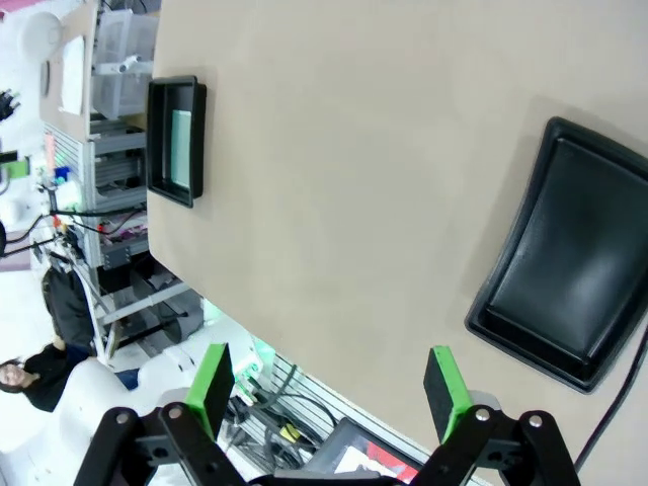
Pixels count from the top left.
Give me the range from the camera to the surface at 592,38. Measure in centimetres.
roughly 18.4 centimetres
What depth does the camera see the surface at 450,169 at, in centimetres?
roughly 29.5 centimetres
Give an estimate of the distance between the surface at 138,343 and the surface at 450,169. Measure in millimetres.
roughly 3341 millimetres
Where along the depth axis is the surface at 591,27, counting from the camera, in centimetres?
roughly 18.1 centimetres
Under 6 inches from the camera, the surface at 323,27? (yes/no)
no
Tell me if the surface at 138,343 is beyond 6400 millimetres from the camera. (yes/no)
no
